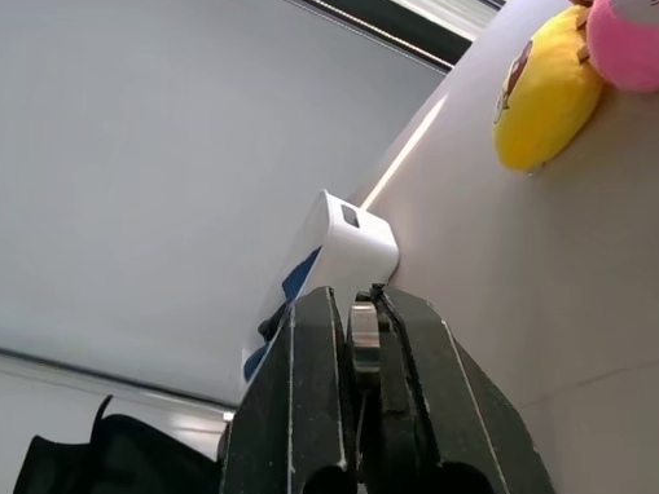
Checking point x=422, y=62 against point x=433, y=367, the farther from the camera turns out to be point x=422, y=62.
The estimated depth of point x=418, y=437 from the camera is 2.4 in.
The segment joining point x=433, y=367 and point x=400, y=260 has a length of 18.8 in.
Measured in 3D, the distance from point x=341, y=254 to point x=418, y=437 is 18.0 in.
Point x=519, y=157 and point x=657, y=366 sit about 6.6 in from each other.
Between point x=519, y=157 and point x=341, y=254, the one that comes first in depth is point x=519, y=157.
